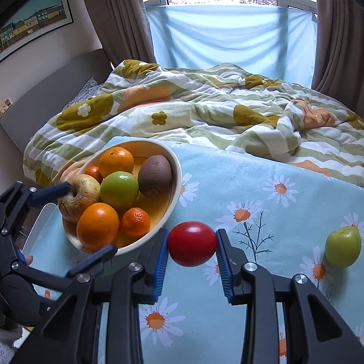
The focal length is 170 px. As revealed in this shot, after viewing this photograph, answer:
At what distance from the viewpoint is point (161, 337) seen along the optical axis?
133mm

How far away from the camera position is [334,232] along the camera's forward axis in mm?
141

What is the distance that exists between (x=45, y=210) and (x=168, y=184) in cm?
23.5

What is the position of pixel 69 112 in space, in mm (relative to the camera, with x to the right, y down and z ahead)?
(-601, -375, 712)

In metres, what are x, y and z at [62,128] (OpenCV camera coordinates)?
(-0.631, -0.289, 0.712)

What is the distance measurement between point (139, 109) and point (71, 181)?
0.598m

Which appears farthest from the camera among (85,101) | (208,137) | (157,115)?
(85,101)

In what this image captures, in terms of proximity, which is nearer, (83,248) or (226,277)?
(226,277)

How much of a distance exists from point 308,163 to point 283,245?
389 millimetres

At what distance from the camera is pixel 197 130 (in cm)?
61.2

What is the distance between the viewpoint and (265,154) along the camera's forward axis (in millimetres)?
448

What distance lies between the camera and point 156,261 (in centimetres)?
8.3

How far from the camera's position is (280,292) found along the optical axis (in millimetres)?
57

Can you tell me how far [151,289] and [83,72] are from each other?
1.569 metres

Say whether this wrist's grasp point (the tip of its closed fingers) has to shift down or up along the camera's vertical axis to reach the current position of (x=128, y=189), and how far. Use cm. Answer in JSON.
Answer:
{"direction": "up", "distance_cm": 3.5}

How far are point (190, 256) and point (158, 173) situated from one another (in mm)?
140

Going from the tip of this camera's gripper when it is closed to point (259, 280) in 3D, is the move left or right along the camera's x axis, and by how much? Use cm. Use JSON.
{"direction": "right", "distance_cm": 2.8}

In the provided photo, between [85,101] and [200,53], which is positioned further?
[200,53]

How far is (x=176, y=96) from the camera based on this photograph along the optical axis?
784mm

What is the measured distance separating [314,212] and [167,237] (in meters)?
0.211

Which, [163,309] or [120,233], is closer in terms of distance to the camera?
[163,309]

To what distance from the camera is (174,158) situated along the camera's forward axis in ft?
0.790

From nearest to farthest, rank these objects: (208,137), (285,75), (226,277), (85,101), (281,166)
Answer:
(226,277) < (281,166) < (208,137) < (85,101) < (285,75)

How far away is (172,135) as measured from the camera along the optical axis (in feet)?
2.045

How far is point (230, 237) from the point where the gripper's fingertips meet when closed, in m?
0.089

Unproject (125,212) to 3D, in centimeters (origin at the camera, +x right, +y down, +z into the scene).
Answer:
(-7.6, 3.9, 21.6)

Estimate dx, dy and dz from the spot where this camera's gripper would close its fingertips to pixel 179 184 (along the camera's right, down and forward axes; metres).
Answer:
(-0.010, -0.040, 0.085)
